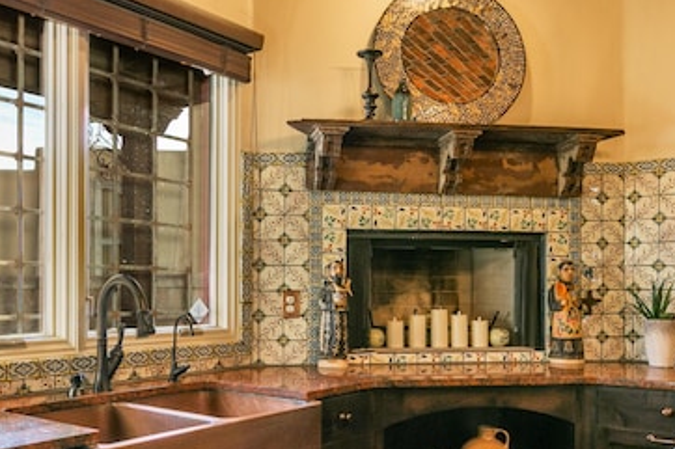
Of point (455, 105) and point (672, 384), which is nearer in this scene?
point (672, 384)

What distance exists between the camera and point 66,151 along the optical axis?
2544 millimetres

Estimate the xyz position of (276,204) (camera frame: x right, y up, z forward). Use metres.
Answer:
(-0.27, 0.09, 3.21)

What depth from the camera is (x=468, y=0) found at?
11.3 ft

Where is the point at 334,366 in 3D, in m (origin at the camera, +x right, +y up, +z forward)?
(-0.01, -0.59, 2.96)

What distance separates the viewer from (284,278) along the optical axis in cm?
319

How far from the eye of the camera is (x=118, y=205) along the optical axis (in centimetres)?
276

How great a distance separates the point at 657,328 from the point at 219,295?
1927mm

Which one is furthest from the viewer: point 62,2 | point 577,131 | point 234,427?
point 577,131

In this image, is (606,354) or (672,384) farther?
(606,354)

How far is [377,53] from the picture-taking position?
325cm

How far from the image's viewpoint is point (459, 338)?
11.1 ft

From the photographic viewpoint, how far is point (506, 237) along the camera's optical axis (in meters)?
3.39

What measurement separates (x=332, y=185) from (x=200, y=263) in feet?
2.20

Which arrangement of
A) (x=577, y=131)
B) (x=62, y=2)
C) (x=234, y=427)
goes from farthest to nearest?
(x=577, y=131) → (x=62, y=2) → (x=234, y=427)

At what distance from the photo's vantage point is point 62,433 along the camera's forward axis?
5.50 feet

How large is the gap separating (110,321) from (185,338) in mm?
333

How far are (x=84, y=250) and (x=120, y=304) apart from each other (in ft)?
0.90

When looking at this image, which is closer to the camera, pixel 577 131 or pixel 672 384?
pixel 672 384

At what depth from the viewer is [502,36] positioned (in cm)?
346

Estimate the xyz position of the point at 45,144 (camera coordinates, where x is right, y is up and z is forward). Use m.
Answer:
(-1.02, 0.28, 2.52)

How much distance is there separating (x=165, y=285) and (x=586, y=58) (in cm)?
228

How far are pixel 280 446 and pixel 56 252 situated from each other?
104 cm
